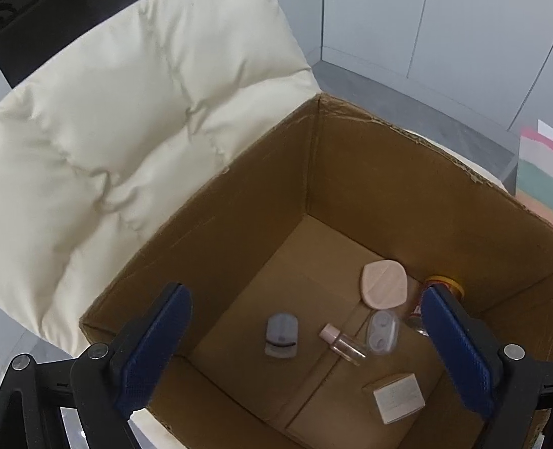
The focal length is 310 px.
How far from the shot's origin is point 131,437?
50mm

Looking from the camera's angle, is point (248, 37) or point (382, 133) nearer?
point (382, 133)

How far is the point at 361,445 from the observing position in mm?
289

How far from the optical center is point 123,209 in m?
0.340

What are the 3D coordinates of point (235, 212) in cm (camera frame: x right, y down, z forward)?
(-3.6, -1.0, 26.7)

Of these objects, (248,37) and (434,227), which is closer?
(434,227)

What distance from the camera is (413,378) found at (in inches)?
11.00

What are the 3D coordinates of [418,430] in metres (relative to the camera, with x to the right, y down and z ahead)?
(0.156, 0.243, 0.273)

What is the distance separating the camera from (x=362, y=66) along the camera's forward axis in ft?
3.847

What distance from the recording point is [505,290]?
271 mm

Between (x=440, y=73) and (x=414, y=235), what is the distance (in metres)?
0.968

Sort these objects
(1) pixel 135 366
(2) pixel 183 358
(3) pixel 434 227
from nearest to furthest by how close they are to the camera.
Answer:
(1) pixel 135 366, (3) pixel 434 227, (2) pixel 183 358

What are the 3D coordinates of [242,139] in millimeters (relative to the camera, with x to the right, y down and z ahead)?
(-47, -114, 405)

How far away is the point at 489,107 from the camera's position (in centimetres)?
89.8

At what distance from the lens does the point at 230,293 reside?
14.12 inches

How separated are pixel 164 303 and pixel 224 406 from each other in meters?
0.241

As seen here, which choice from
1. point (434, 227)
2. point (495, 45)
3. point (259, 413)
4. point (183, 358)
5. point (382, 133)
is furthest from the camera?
point (495, 45)

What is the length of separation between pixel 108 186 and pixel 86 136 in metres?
0.065

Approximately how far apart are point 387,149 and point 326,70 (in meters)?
1.175

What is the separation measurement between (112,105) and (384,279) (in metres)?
0.376

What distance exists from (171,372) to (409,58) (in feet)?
4.033

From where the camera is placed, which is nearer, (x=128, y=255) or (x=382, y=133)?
(x=382, y=133)

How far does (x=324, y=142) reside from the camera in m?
0.301
